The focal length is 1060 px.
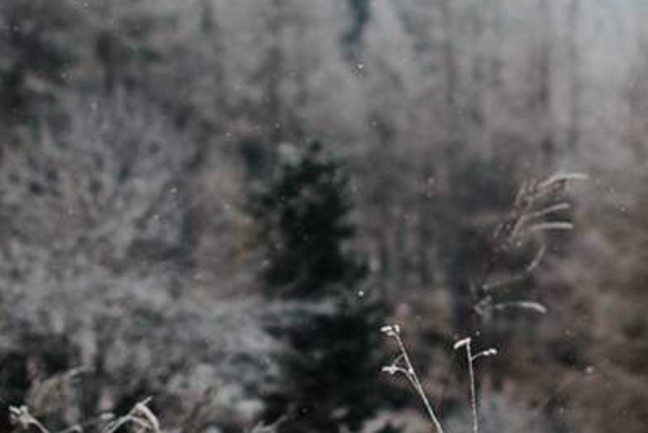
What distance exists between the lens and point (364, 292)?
49.8ft

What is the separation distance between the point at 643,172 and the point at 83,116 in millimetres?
9269

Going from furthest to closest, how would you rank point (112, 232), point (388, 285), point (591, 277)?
1. point (388, 285)
2. point (591, 277)
3. point (112, 232)

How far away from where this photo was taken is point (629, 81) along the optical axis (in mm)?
20372

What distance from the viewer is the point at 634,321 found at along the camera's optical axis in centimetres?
1665

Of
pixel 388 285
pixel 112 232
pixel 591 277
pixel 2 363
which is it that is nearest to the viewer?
pixel 2 363

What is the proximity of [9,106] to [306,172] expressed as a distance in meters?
7.17

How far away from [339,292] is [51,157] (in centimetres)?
494

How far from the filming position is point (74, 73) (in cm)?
2184

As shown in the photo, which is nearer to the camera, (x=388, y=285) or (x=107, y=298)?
(x=107, y=298)

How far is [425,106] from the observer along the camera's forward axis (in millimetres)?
26434

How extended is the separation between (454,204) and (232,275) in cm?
910

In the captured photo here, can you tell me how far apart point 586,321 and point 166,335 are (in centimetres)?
744

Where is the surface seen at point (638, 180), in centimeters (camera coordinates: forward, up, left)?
(1828, 59, -513)

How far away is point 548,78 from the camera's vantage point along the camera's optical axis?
27.4m

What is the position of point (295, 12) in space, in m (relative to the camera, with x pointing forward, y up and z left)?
(25.37, 4.84, 0.72)

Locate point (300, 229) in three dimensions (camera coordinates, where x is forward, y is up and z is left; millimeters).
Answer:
(17325, -216, 407)

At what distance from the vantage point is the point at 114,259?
1442 centimetres

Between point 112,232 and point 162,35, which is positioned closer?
point 112,232

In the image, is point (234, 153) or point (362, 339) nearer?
point (362, 339)

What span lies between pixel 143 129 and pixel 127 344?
491 cm

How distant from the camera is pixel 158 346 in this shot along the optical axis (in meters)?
14.0

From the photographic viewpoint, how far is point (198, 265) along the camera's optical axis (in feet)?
53.7
